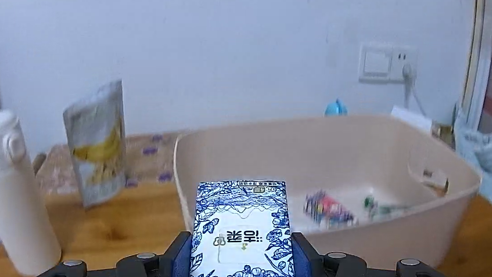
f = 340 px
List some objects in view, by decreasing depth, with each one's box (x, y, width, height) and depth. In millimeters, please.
- white wall socket: [358, 44, 60, 39], 718 mm
- beige plastic bin: [174, 115, 306, 154], 448 mm
- silver snack pouch: [63, 80, 63, 128], 414 mm
- colorful snack packet: [305, 190, 52, 37], 400 mm

